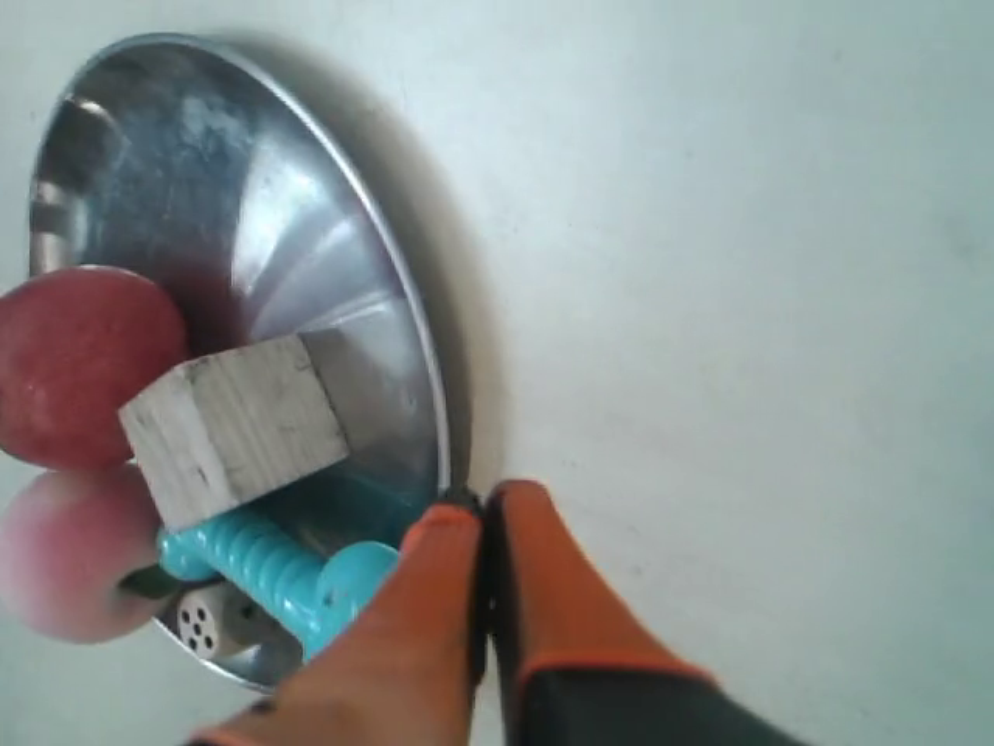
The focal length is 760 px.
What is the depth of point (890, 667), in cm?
19.1
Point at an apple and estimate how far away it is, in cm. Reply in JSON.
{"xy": [87, 333], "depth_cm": 28.6}
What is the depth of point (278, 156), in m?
0.267
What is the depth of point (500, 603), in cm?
10.3
